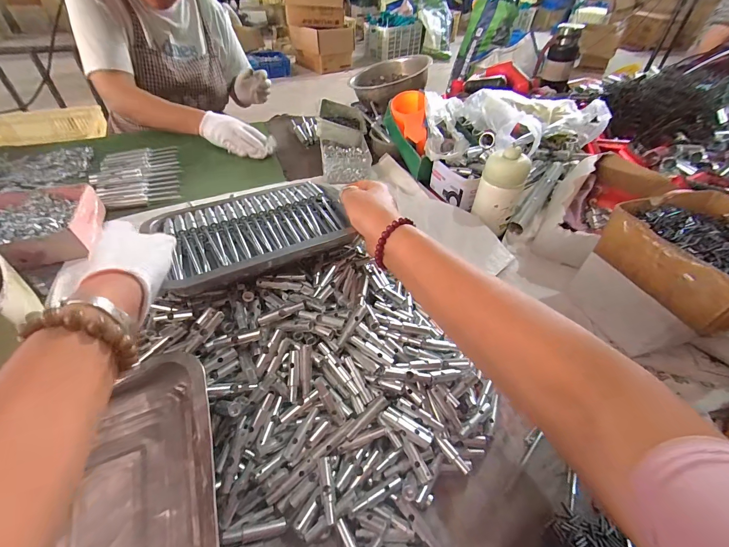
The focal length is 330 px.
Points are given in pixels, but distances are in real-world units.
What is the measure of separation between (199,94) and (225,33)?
0.22m

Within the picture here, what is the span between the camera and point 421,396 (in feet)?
1.09

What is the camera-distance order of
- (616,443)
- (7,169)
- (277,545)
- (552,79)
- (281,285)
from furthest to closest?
(552,79), (7,169), (281,285), (277,545), (616,443)

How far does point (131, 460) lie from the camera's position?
11.01 inches

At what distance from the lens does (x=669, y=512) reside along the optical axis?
0.17 m

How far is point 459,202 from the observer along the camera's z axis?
1.997 ft

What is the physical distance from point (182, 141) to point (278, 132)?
0.24 meters

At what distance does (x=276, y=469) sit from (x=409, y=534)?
129mm

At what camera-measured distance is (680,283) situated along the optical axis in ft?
1.08

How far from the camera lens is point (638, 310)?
38.4cm

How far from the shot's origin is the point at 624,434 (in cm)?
19.5

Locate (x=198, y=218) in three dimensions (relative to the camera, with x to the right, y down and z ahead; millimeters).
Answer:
(-218, -72, 430)

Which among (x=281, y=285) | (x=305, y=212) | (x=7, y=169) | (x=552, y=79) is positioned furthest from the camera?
(x=552, y=79)

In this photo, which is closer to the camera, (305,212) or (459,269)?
(459,269)

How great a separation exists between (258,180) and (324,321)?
0.48 metres

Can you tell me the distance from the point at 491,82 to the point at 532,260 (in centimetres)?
56.8

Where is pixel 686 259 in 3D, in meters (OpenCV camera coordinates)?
(0.317, -0.014, 0.322)

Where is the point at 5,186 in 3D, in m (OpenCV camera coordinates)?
(-0.699, -0.168, 0.636)

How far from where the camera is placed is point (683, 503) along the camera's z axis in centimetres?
16.2

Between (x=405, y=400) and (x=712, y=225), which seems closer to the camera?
(x=405, y=400)

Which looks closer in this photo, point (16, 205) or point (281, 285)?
point (281, 285)

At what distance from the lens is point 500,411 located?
0.36 meters

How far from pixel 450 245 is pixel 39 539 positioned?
1.661ft
